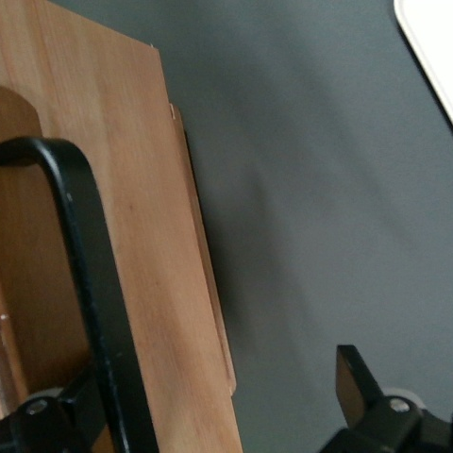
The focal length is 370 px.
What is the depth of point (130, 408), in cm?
10.9
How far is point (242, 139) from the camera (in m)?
0.37
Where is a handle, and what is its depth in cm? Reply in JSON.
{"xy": [64, 164], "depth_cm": 10.4}
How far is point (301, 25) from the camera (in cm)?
32.8
